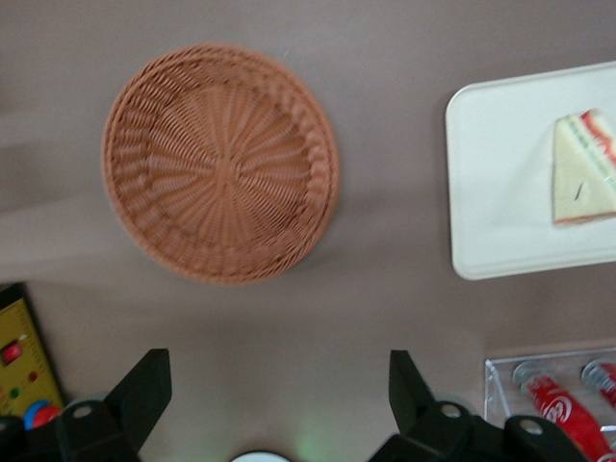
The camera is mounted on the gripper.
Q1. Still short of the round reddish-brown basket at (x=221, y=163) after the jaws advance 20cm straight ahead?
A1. Yes.

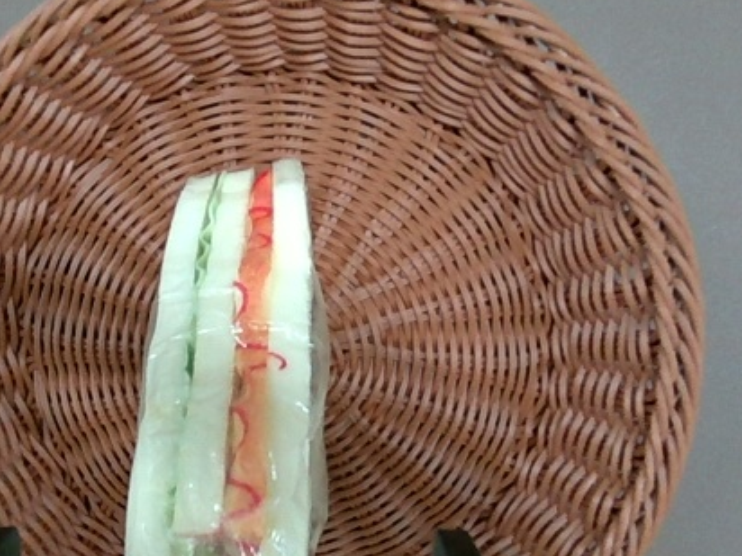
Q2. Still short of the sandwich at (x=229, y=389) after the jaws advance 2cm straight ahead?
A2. Yes.

